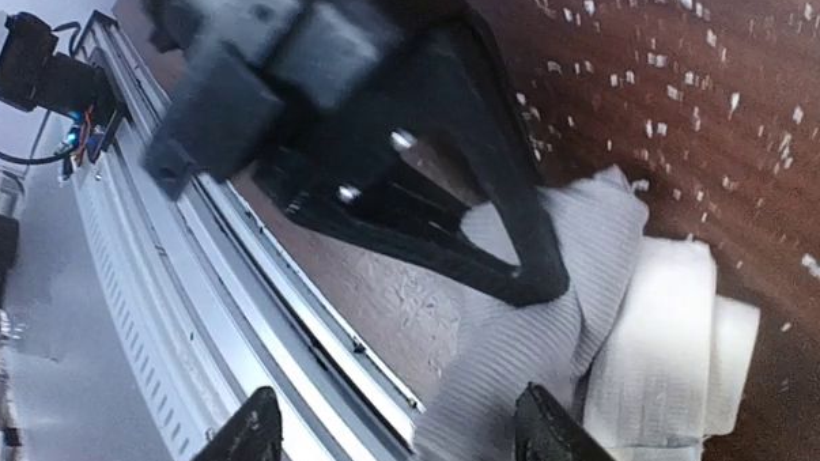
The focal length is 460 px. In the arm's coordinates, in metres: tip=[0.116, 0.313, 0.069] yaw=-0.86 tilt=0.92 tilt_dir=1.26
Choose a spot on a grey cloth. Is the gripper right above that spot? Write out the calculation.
Grey cloth: pixel (545, 346)
Spot straight below the gripper: (432, 401)
Offset right in the picture ~ 0.025 m
Offset up in the picture ~ 0.012 m
Picture right, in the arm's axes = (cos(yaw), sin(yaw)) = (cos(-0.86), sin(-0.86)) = (0.652, -0.758)
Picture up, in the arm's axes = (-sin(yaw), cos(yaw)) = (0.758, 0.652)
Move = offset right * picture right + offset up * picture up = 0.025 * (0.652, -0.758) + 0.012 * (0.758, 0.652) = (0.025, -0.011) m
Goal = tip + move = (0.116, 0.313) + (0.025, -0.011) = (0.141, 0.302) m
Length of the move = sqrt(0.025**2 + (-0.011)**2) = 0.027 m
Lined up (within 0.02 m)? 0.027 >= 0.02, so no
